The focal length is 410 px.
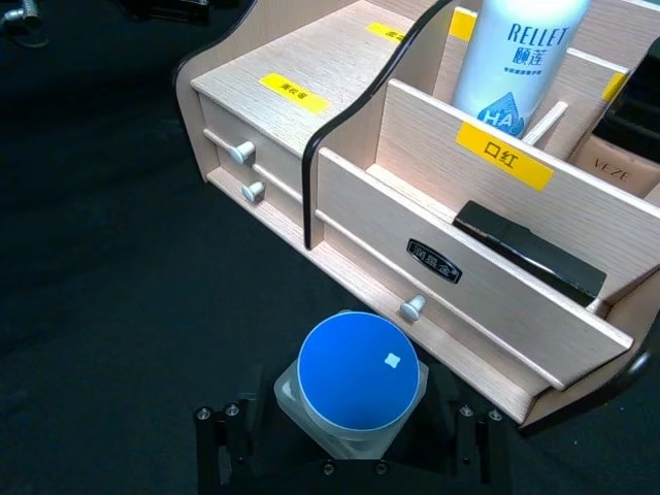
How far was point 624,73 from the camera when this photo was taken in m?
0.196

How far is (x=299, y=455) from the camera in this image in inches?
8.15

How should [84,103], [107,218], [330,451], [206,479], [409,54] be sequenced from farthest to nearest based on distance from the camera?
1. [84,103]
2. [107,218]
3. [409,54]
4. [330,451]
5. [206,479]

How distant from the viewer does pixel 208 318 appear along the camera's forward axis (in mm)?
250

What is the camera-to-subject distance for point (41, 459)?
203 millimetres

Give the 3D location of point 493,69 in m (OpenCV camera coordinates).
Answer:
(0.078, -0.083, 0.189)

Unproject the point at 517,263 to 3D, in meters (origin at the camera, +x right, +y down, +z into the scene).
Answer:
(0.098, 0.008, 0.209)

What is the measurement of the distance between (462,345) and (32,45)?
0.345 metres

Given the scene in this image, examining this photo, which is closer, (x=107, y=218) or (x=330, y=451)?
(x=330, y=451)

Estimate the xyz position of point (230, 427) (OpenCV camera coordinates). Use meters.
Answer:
(-0.031, 0.058, 0.130)

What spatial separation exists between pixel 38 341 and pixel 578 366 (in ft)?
0.937

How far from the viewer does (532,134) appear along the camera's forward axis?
20.5 cm

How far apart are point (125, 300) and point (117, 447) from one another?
0.087 meters

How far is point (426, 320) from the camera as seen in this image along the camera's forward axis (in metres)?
0.243

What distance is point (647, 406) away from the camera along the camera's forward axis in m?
0.224

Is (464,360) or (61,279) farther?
(61,279)

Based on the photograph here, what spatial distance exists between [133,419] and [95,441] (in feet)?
0.066

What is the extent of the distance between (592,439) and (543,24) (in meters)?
0.207

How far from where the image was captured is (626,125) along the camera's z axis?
18.4cm

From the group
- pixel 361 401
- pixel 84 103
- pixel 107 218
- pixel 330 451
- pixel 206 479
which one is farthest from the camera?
pixel 84 103

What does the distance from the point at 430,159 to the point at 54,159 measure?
30.0 centimetres

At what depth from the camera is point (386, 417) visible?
0.542ft

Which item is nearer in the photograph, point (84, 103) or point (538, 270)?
point (538, 270)
